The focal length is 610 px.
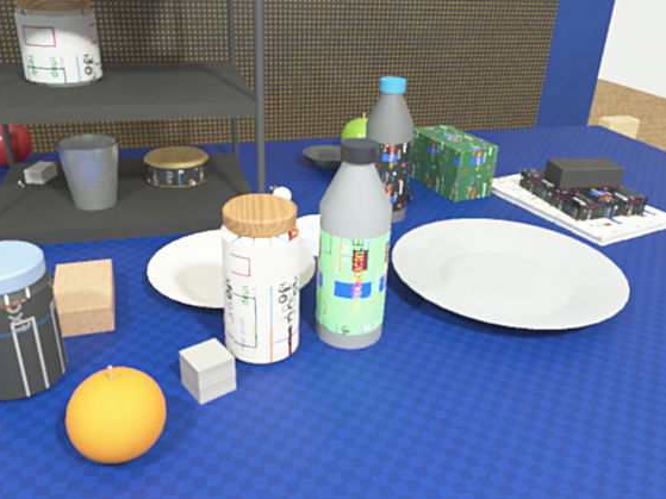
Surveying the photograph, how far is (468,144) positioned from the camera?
2.788 ft

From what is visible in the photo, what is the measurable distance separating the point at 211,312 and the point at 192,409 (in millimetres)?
134

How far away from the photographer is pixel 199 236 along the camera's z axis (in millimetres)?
679

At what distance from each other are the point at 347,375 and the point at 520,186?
50.7cm

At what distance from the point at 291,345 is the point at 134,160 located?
522 millimetres

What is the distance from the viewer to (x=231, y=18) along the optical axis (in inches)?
34.06

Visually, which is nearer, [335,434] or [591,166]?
[335,434]

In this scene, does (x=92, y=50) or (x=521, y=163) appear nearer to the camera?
(x=92, y=50)

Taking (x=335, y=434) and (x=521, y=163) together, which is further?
(x=521, y=163)

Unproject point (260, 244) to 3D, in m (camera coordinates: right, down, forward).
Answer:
(-0.054, -0.003, 0.455)

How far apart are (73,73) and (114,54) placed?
484 millimetres

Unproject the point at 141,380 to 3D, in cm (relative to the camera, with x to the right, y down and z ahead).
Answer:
(-12.6, 8.6, 40.3)

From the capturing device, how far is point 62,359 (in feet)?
1.563

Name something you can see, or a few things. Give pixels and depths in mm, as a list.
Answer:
- block (41, 173): 802 mm
- bottle (392, 142): 732 mm
- plate (510, 273): 662 mm
- box (453, 162): 837 mm

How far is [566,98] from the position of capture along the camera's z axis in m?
2.171

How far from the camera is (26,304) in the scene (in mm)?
429

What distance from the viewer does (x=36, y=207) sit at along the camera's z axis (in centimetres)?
74.0

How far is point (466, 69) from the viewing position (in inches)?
54.14
